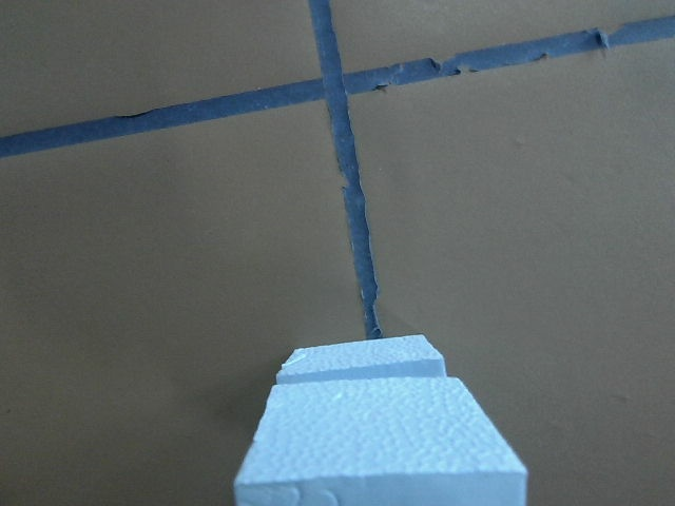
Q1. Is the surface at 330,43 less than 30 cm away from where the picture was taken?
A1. Yes.

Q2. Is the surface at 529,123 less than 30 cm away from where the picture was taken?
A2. Yes.

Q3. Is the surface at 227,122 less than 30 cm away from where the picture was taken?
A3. Yes.

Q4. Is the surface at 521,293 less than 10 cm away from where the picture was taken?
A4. No.

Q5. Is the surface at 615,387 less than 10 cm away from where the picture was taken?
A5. No.

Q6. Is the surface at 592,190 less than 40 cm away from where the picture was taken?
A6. Yes.

